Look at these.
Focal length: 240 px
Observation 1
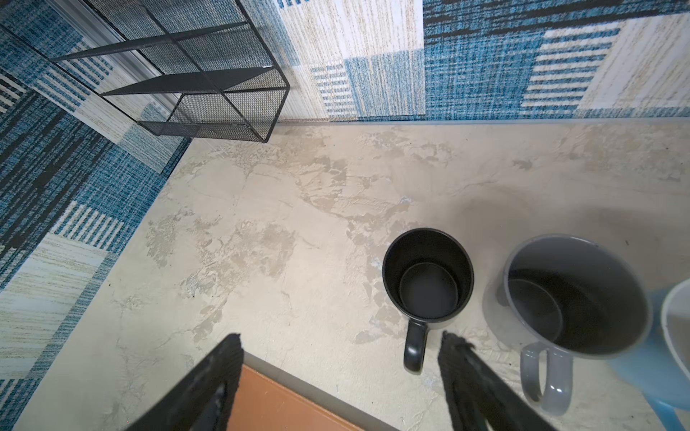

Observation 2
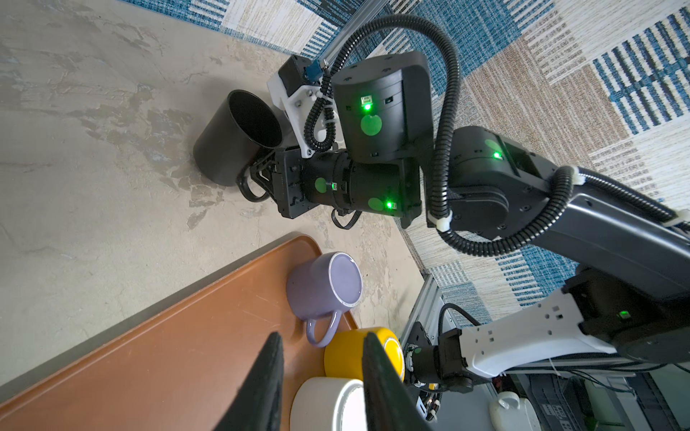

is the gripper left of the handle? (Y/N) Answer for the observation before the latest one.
Y
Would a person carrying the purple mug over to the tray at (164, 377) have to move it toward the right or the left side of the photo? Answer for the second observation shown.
left
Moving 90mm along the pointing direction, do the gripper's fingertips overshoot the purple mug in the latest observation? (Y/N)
N
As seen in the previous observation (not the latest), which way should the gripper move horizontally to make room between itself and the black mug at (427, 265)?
left
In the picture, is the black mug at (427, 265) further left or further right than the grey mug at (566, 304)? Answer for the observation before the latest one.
left
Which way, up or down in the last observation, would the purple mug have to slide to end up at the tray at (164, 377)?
down
